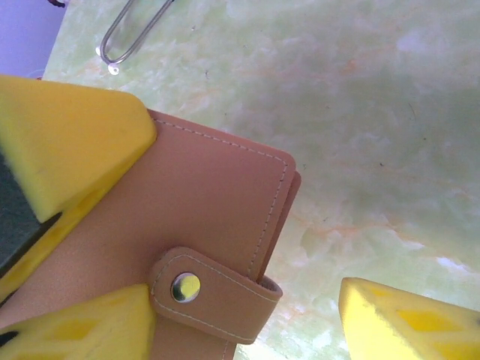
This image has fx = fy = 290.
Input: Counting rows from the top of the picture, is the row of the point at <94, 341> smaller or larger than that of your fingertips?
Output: Larger.
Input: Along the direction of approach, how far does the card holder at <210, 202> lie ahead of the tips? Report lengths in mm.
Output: 11mm.
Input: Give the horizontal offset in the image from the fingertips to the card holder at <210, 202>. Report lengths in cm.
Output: Left 1.2cm.
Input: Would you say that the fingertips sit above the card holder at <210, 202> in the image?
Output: No.
